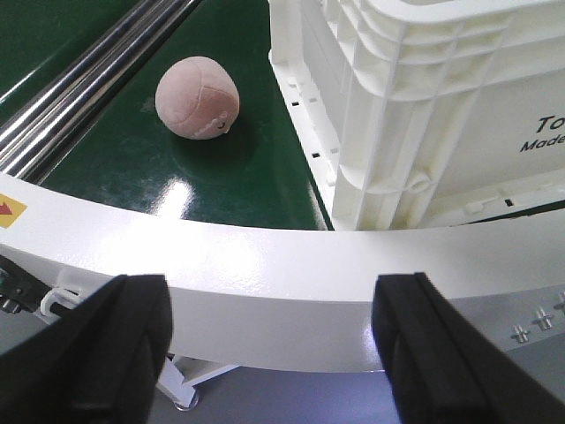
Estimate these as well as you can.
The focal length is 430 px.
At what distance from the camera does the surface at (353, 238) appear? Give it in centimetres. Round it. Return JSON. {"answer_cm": 34}
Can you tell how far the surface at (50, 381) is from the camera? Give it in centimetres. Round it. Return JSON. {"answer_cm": 7}
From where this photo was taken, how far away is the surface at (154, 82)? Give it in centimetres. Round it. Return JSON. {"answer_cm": 53}
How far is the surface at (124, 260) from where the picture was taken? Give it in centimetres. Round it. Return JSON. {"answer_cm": 34}
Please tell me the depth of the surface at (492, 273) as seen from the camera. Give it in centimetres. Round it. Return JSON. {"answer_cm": 31}
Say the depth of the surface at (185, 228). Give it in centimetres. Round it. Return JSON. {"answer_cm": 36}
